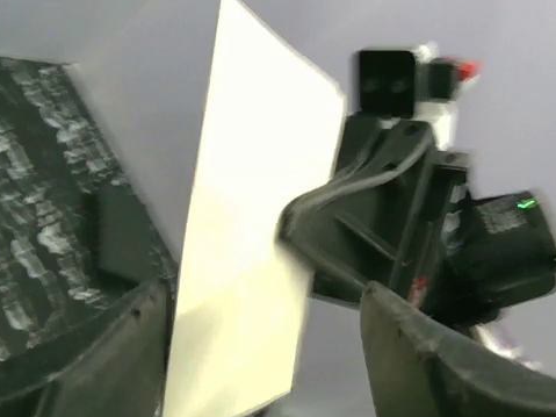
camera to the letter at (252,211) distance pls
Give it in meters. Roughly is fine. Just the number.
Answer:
0.17
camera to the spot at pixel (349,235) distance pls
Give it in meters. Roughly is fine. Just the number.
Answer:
0.23
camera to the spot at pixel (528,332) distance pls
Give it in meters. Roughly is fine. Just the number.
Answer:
0.75
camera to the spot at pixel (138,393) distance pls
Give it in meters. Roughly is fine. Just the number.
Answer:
0.12
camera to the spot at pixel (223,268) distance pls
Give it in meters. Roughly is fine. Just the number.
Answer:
0.16
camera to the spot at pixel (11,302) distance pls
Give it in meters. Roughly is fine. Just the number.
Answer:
0.56
